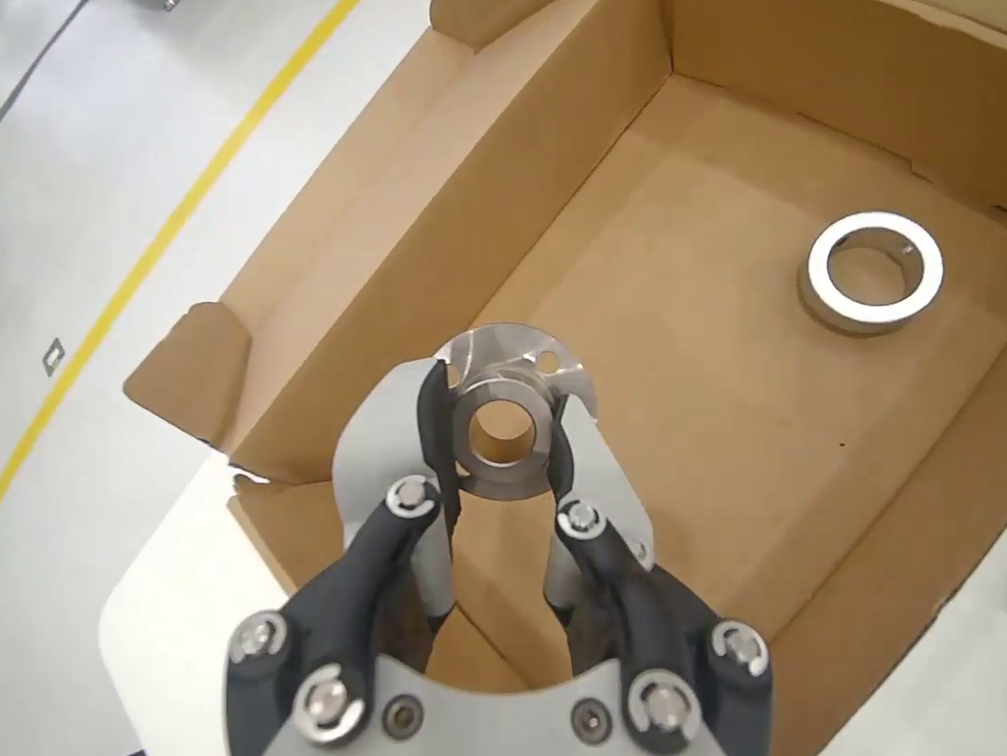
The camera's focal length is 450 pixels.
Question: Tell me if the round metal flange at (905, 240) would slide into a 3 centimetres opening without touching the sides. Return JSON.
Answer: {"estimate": false}

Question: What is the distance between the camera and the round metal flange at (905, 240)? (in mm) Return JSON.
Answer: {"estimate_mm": 172}

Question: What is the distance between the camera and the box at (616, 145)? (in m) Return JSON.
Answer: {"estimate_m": 0.242}

